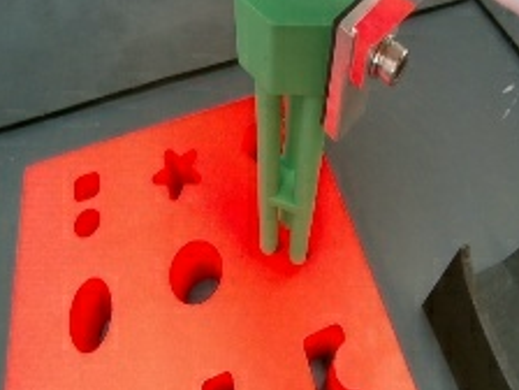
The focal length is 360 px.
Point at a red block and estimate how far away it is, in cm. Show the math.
Location: (121, 333)
Endpoints: (17, 271), (369, 271)
Size in the image = 369 - 17 = 352 px
Physical size ≈ 23.9 cm
Depth = focal length × physical size / size in the image = 360 × 23.9 / 352 = 24.4 cm
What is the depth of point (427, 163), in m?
0.352
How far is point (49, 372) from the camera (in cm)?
21.5
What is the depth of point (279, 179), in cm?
18.7
